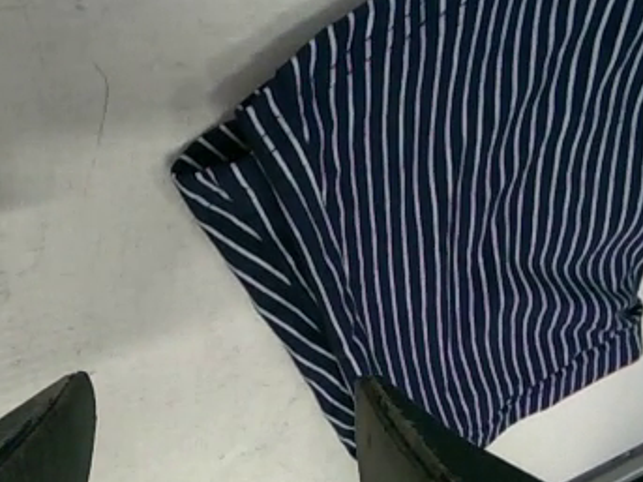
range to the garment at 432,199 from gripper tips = 0.126 m
